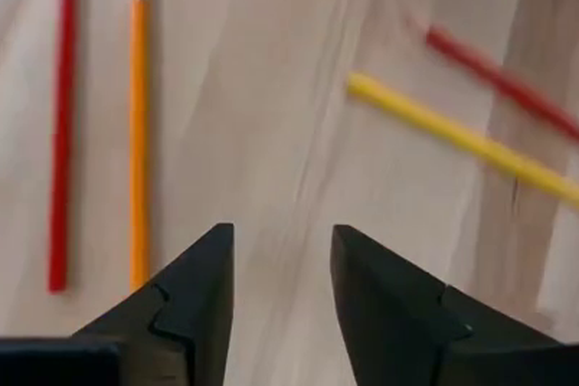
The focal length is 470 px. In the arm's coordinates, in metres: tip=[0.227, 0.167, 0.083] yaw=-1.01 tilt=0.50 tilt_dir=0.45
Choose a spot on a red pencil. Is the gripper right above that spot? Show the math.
Red pencil: pixel (61, 120)
Going straight down, the gripper lands at: (258, 243)
Offset right in the image ~ -0.087 m
Offset up in the image ~ 0.053 m
Image right, in the arm's axes = (cos(yaw), sin(yaw)) = (cos(-1.01), sin(-1.01)) = (0.532, -0.847)
Image up, in the arm's axes = (-sin(yaw), cos(yaw)) = (0.847, 0.532)
Move = offset right * image right + offset up * image up = -0.087 * (0.532, -0.847) + 0.053 * (0.847, 0.532) = (-0.001, 0.102) m
New position = tip + move = (0.227, 0.167) + (-0.001, 0.102) = (0.226, 0.269) m
Distance to move = sqrt((-0.001)**2 + 0.102**2) = 0.102 m
Lined up (within 0.02 m)? 0.102 >= 0.02, so no
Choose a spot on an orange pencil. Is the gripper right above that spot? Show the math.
Orange pencil: pixel (138, 120)
Going straight down, the gripper lands at: (258, 243)
Offset right in the image ~ -0.052 m
Offset up in the image ~ 0.054 m
Image right, in the arm's axes = (cos(yaw), sin(yaw)) = (cos(-1.01), sin(-1.01)) = (0.532, -0.847)
Image up, in the arm's axes = (-sin(yaw), cos(yaw)) = (0.847, 0.532)
Move = offset right * image right + offset up * image up = -0.052 * (0.532, -0.847) + 0.054 * (0.847, 0.532) = (0.018, 0.073) m
New position = tip + move = (0.227, 0.167) + (0.018, 0.073) = (0.245, 0.240) m
Distance to move = sqrt(0.018**2 + 0.073**2) = 0.075 m
Lined up (within 0.02 m)? 0.075 >= 0.02, so no
